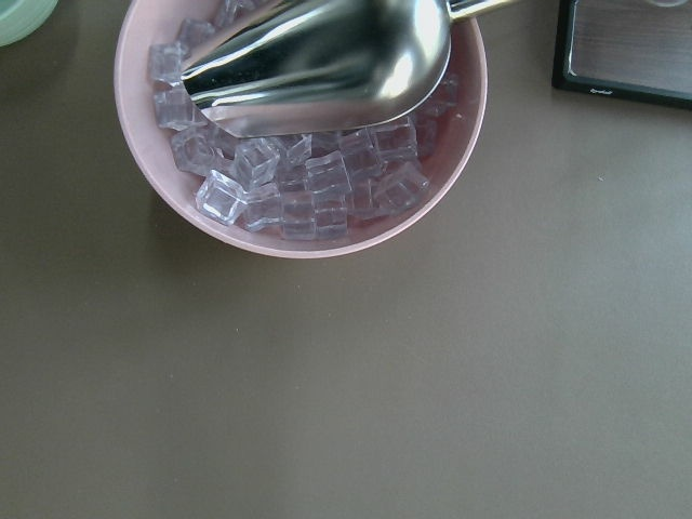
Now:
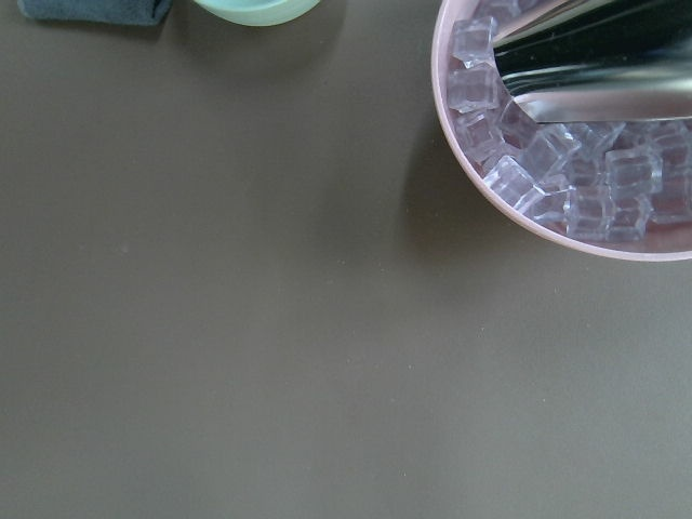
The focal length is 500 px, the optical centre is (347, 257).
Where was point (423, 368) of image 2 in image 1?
[184, 375]
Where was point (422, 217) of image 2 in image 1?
[171, 231]
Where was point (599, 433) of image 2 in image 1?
[347, 409]
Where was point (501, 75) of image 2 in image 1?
[190, 95]
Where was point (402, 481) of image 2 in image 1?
[174, 486]
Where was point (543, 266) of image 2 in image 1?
[286, 265]
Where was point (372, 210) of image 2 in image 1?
[121, 228]
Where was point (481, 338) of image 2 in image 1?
[236, 339]
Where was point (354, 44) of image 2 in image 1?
[88, 65]
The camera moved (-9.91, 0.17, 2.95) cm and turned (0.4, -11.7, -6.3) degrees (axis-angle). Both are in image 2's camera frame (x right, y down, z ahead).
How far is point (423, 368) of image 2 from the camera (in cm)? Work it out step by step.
Same point in image 1: (184, 375)
Lens distortion: small
With the camera's turn undone = (184, 375) rotated by (-0.4, 11.7, 6.3) degrees = (280, 361)
Shift in x = 280 − 423 = -143 px
Pixels from centre = 280 − 347 = -67 px
Depth = (focal length × move right − pixels from centre × move ahead) ÷ shift = (500 × (-9.91) − (-67) × 2.95) ÷ (-143) = (-4955 − (-197.65)) ÷ (-143) = -4757.35 ÷ (-143) = 33.3 cm
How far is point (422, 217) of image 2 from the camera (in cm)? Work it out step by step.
Same point in image 1: (171, 231)
Lens distortion: small
With the camera's turn undone = (171, 231) rotated by (-0.4, 11.7, 6.3) degrees = (283, 223)
Shift in x = 283 − 422 = -139 px
Pixels from centre = 283 − 347 = -64 px
Depth = (focal length × move right − pixels from centre × move ahead) ÷ shift = (500 × (-9.91) − (-64) × 2.95) ÷ (-139) = (-4955 − (-188.8)) ÷ (-139) = -4766.2 ÷ (-139) = 34.3 cm
